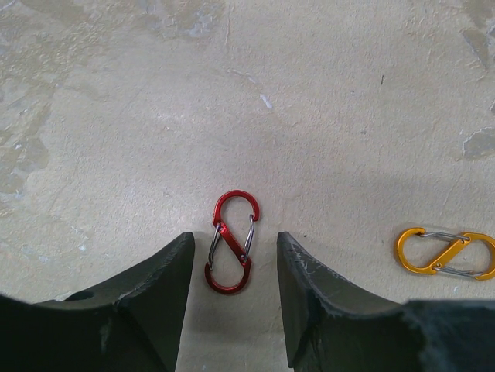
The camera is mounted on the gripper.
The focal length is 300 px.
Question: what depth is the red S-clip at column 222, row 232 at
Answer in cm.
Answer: 15.2 centimetres

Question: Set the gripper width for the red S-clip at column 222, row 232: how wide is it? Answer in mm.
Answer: 19 millimetres

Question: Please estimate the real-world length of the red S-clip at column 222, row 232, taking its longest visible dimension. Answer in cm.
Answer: 5.2 centimetres

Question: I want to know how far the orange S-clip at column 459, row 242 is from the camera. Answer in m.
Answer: 0.145 metres

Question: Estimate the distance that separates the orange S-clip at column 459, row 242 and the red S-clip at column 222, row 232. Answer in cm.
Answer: 11.6 centimetres

